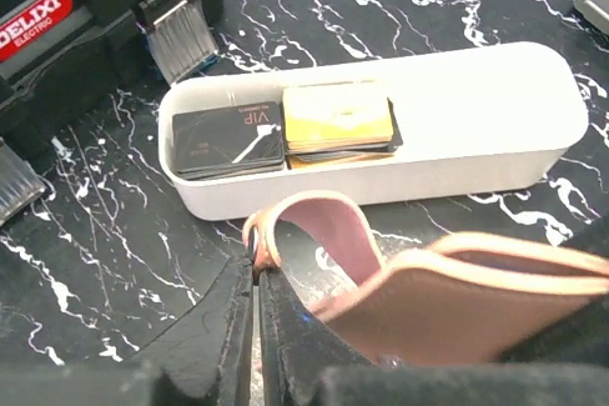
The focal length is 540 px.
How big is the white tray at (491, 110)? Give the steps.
Real size ≈ 33.8 cm
Edge pixels: (158, 155), (585, 108)
Size in pixels = √((585 - 158)² + (155 - 108)²) = 430 px
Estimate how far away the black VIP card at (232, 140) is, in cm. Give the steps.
Real size ≈ 8.8 cm
Edge pixels: (174, 148), (281, 134)
Size in pixels = √((281 - 174)² + (148 - 134)²) = 108 px
Distance = focal length × real size / size in pixels = 540 × 8.8 / 108 = 44.0 cm
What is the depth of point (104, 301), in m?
0.466
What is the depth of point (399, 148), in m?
0.496
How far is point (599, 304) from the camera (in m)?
0.110
